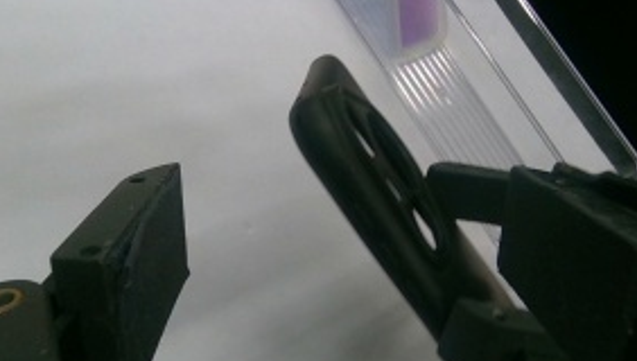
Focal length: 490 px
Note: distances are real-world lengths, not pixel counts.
How far apart, point to point, are point (550, 298) and point (443, 330)? A rough figure will do. Say it as you would aloud. Two inches
What's the depth of the case @ (369, 201) in this frame? A rough figure will do. Say it as you would aloud. Five inches
Which sits closer to the camera, point (550, 298) or point (409, 21), in this frame? Point (550, 298)
Tell me the distance between the camera and point (290, 265). A rough figure will do. Say it as you would aloud. Ten inches
I'd like to know which is nearer the camera: point (308, 150) or point (439, 46). Point (308, 150)
At what distance from the camera does point (443, 330) appear? A rough figure will do. Say it as you would aloud. Five inches
Measure the straight-line distance from the case @ (369, 201) to point (439, 46). A rough figure will do. Say it as you would aloud. Thirteen inches
